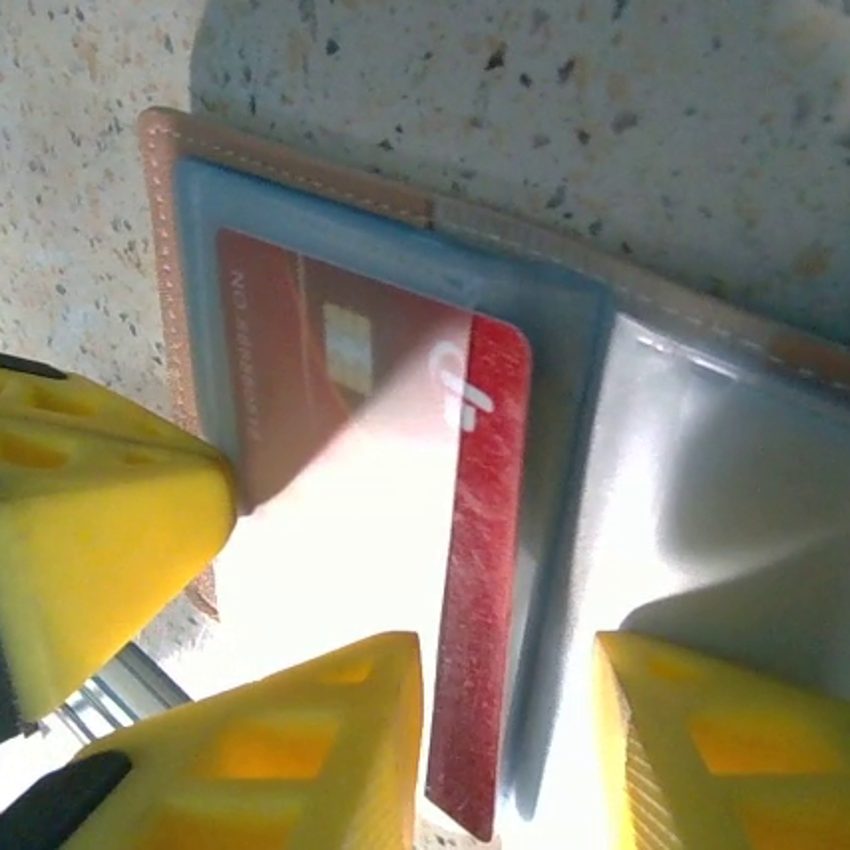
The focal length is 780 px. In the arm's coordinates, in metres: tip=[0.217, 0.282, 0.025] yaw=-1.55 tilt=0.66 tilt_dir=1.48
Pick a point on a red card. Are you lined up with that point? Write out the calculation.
Red card: pixel (476, 574)
Spot straight below the gripper: (559, 618)
Gap right in the image ≈ -0.010 m
Gap up in the image ≈ 0.005 m
Image right, in the arm's axes = (cos(yaw), sin(yaw)) = (cos(-1.55), sin(-1.55)) = (0.021, -1.000)
Image up, in the arm's axes = (-sin(yaw), cos(yaw)) = (1.000, 0.021)
Move = gap right × image right + gap up × image up = -0.010 × (0.021, -1.000) + 0.005 × (1.000, 0.021) = (0.005, 0.010) m
Goal = tip + move = (0.217, 0.282) + (0.005, 0.010) = (0.222, 0.292) m
Distance to move = √(0.005² + 0.010²) = 0.011 m
Lined up (within 0.02 m)? 0.011 < 0.02, so yes
